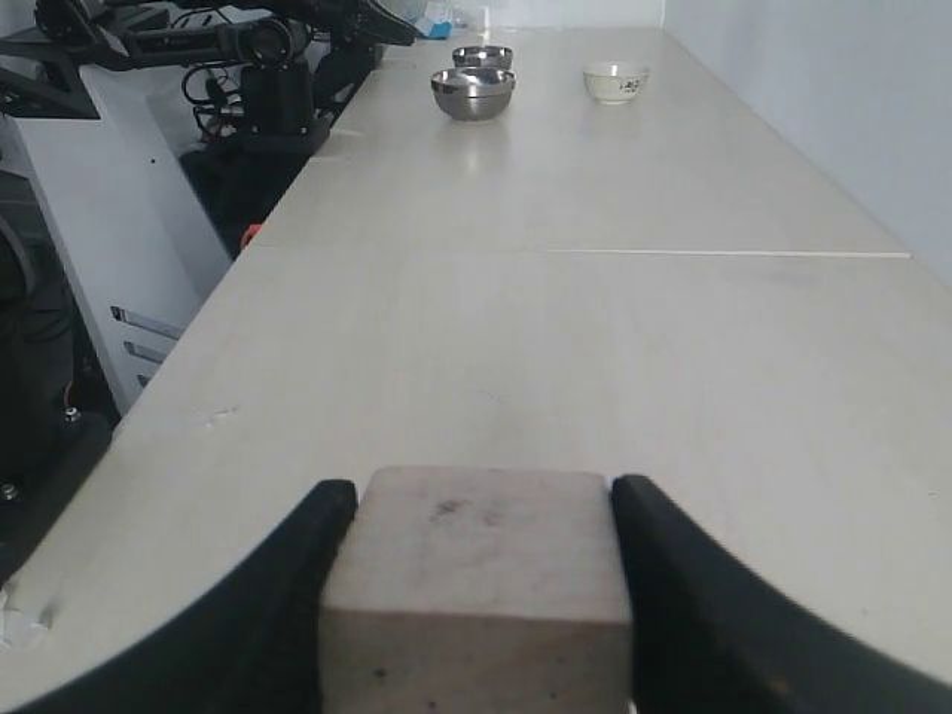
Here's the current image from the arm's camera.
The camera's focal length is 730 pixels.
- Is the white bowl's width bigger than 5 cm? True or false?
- true
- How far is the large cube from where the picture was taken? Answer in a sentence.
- From the look of it, the large cube is 10 cm from the camera.
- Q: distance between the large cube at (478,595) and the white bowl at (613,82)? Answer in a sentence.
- Measured in 3D, the distance from the large cube at (478,595) to the white bowl at (613,82) is 125 cm.
